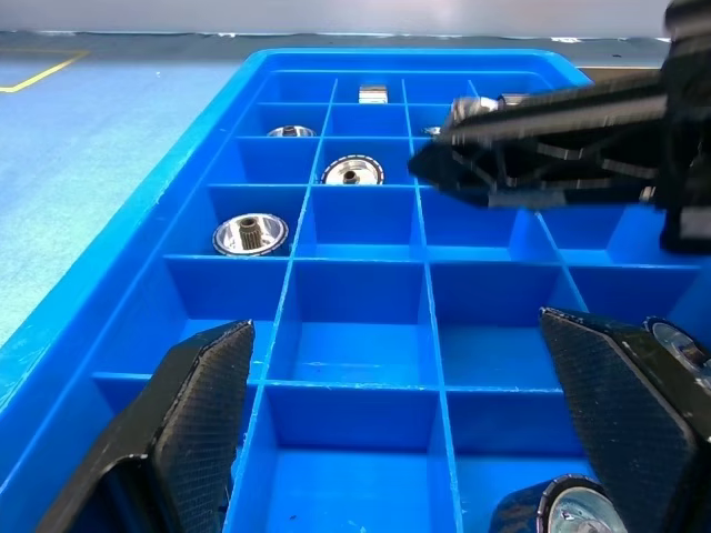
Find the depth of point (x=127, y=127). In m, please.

0.37 metres.

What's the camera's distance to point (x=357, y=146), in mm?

252 millimetres.

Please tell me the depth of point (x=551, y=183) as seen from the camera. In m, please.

0.13 metres.

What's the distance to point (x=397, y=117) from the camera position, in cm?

29 centimetres.

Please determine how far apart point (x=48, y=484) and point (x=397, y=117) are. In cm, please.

26 centimetres.

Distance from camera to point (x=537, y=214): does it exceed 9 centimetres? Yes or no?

Yes.

